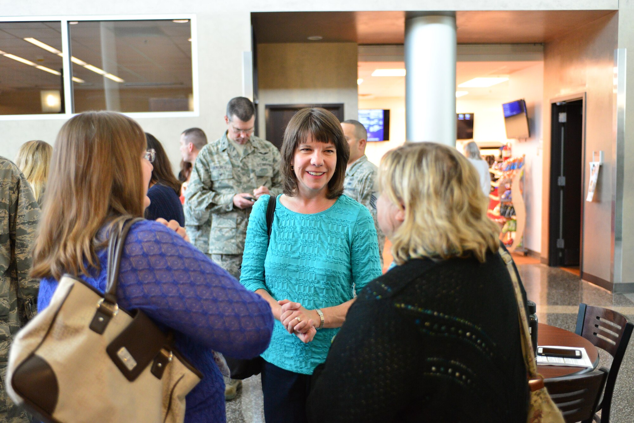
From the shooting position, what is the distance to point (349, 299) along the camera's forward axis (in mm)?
1669

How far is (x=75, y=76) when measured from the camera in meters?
5.72

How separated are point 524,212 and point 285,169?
7.79 metres

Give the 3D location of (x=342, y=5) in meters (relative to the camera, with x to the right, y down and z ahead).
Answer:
(0.29, -2.37, 5.83)

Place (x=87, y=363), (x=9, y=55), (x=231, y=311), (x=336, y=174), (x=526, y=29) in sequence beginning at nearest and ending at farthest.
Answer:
(x=87, y=363) → (x=231, y=311) → (x=336, y=174) → (x=9, y=55) → (x=526, y=29)

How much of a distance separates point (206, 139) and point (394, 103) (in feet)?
31.3

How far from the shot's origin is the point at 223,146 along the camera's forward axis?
3.46 meters

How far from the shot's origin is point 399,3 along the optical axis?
5.89 metres

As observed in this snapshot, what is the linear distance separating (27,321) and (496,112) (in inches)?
519

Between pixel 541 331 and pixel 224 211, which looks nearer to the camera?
pixel 541 331

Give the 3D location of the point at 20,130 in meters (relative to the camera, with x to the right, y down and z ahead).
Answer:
(-3.31, -0.91, 5.66)

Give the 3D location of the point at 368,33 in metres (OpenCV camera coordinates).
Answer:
(0.70, -2.42, 6.86)

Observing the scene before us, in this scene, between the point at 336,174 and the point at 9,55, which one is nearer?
the point at 336,174

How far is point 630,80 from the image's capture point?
19.5 feet

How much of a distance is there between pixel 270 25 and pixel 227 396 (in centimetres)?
459

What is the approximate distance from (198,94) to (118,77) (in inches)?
38.3

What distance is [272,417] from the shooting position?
61.7 inches

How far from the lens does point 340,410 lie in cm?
103

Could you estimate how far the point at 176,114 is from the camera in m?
5.72

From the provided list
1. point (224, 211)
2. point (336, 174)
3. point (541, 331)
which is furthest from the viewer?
point (224, 211)

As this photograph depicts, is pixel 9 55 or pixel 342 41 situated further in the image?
pixel 342 41

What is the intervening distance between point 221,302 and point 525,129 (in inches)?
333

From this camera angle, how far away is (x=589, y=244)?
21.5 ft
